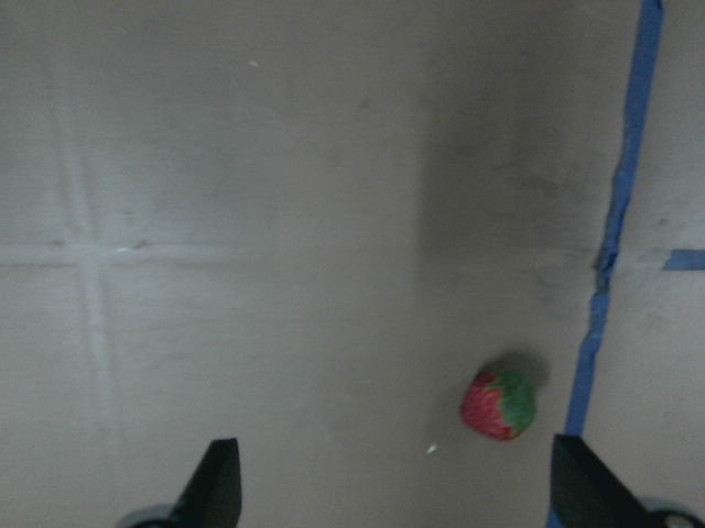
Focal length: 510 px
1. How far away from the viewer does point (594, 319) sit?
24.5 cm
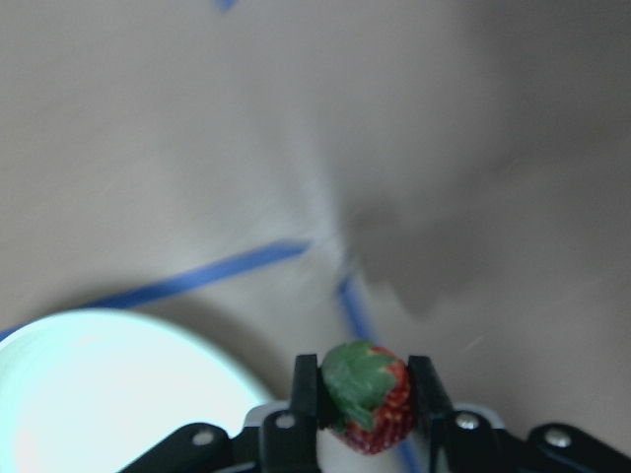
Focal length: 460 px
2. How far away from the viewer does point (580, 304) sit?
20.9 cm
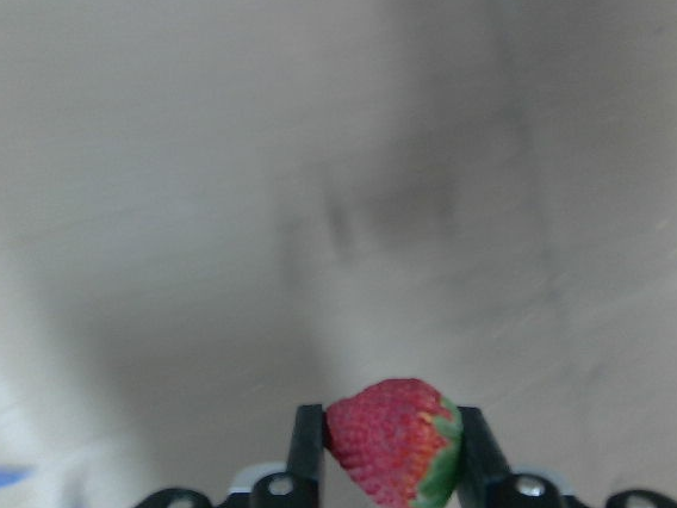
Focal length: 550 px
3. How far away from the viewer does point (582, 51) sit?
20.3 cm
